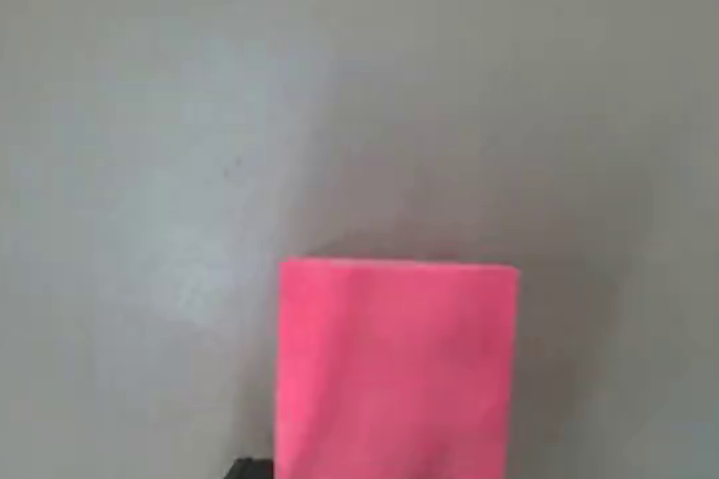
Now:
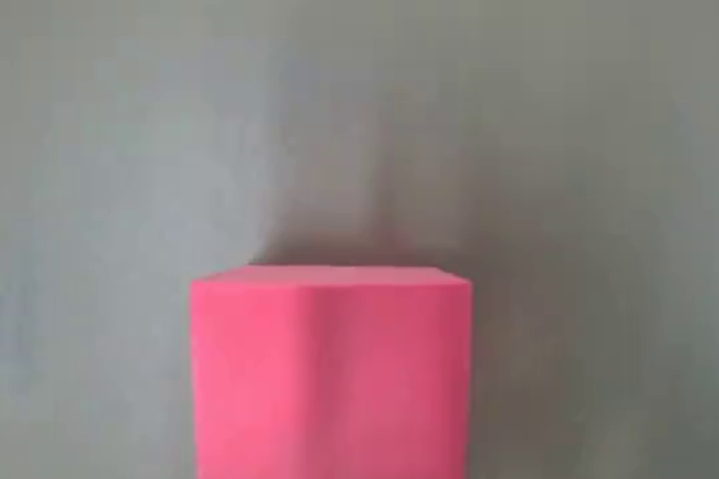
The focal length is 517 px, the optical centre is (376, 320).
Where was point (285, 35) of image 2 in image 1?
out of view
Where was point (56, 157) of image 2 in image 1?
out of view
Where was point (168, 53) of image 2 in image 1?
out of view
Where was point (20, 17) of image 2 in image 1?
out of view
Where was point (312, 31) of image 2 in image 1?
out of view
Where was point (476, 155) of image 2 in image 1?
out of view
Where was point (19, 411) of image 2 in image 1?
out of view
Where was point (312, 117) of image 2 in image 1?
out of view
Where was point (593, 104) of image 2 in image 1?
out of view
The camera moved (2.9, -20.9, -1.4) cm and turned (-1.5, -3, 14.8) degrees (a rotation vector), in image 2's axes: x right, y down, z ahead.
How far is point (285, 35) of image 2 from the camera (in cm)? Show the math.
Same point in image 1: out of view, so can't triangulate
Depth by eye ≈ 15.9 cm
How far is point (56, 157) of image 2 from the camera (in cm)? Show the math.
Same point in image 1: out of view, so can't triangulate
Depth by eye ≈ 16.1 cm
